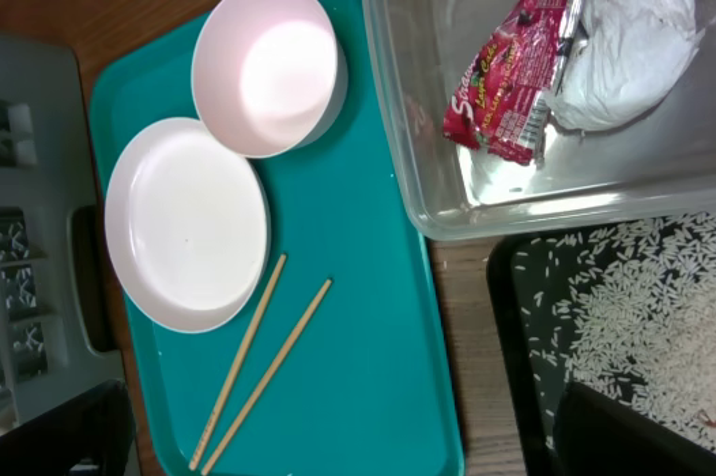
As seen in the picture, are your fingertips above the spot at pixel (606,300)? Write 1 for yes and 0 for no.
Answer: 0
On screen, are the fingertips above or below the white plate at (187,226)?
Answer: below
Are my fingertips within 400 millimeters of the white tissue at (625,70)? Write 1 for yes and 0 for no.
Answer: 1
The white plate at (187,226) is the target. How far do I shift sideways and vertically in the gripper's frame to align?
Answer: left 144 millimeters and down 84 millimeters
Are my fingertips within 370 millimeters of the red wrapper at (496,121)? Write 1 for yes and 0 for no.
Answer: 1
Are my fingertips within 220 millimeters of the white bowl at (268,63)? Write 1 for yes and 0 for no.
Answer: 0
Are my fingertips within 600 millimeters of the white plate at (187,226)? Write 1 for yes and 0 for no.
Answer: 1
